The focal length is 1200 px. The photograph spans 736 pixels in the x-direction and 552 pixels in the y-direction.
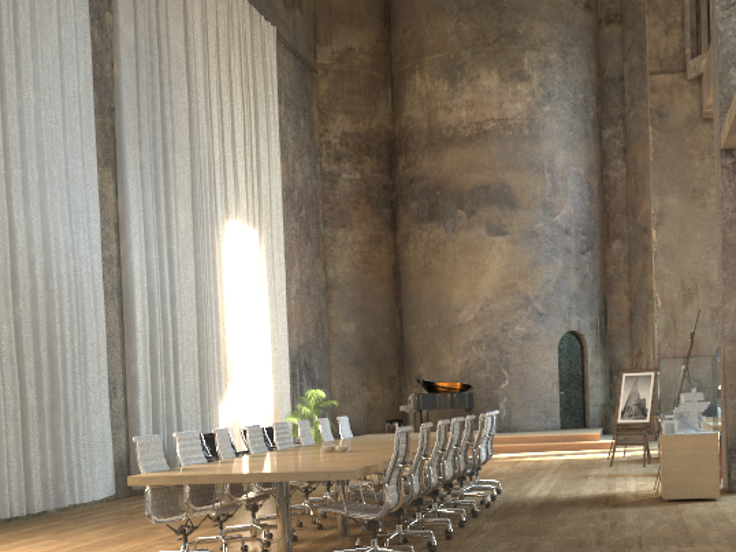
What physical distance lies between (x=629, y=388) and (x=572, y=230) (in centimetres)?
951

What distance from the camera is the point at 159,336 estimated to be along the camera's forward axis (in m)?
17.8

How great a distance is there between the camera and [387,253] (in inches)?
1164

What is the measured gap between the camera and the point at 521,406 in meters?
27.1

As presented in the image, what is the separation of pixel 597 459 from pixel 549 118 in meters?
9.87

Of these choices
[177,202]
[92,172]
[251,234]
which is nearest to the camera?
[92,172]

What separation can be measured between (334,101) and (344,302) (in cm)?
466

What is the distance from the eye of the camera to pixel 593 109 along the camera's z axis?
94.6 ft

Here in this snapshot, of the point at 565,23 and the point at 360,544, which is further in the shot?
the point at 565,23

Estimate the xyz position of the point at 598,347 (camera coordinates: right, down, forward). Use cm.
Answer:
(543, 168, 2820)

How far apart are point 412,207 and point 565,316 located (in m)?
4.48

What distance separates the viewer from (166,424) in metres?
17.8

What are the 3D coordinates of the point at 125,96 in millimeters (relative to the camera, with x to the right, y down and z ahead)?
(-3328, -2420, 17379)

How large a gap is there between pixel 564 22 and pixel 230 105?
9786 mm

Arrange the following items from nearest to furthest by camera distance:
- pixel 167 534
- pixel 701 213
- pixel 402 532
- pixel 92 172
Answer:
pixel 402 532 → pixel 167 534 → pixel 92 172 → pixel 701 213

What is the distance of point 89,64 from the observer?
16387 millimetres

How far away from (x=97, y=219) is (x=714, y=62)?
795 centimetres

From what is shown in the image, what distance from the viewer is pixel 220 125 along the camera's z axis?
21396 mm

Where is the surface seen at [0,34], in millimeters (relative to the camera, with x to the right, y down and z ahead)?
(-4040, -2607, 14118)

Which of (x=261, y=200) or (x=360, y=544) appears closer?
(x=360, y=544)

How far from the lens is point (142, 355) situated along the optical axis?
17173 mm

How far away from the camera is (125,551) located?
1022 cm

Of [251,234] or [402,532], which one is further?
[251,234]
